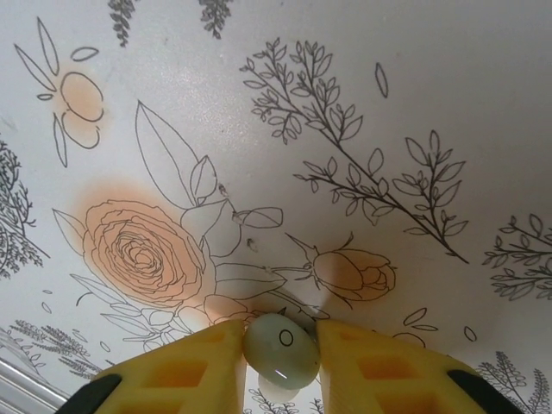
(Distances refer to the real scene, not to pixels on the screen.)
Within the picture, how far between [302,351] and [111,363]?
0.09 m

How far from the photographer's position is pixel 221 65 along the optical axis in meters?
0.06

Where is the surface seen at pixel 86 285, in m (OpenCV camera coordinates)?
(-0.061, 0.025, 0.107)

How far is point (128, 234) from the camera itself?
0.09 m

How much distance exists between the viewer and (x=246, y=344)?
0.09 m

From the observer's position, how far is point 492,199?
0.06 meters

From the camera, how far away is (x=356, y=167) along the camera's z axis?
0.218ft

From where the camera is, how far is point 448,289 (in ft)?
0.25

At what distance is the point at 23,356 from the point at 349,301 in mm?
146

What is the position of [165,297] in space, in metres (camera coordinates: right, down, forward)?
(-0.034, 0.027, 0.100)

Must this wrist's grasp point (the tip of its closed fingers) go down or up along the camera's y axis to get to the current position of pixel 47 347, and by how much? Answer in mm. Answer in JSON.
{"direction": "down", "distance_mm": 21}

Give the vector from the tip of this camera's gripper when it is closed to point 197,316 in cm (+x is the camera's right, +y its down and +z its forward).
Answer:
(-2.6, -0.3, 0.8)

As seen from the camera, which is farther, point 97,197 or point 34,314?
point 34,314

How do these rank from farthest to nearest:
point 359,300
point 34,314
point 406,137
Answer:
point 34,314 → point 359,300 → point 406,137

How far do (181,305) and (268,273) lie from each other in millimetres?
33

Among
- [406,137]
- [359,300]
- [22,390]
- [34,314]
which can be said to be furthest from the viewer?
[22,390]

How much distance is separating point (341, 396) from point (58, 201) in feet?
0.28

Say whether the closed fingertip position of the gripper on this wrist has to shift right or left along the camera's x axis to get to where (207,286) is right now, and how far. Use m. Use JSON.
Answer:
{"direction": "left", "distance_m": 0.021}

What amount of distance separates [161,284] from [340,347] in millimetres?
54

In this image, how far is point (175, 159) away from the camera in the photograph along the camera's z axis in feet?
0.25

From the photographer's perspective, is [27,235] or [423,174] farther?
[27,235]

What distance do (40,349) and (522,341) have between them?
16.7cm

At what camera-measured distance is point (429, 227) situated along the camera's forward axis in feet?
0.23

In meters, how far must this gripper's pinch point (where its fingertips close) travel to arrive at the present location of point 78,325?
0.08

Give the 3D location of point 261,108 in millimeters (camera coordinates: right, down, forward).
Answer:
(-3, -19, 65)

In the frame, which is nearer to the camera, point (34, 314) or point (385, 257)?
point (385, 257)

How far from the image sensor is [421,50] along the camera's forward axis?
5.4cm
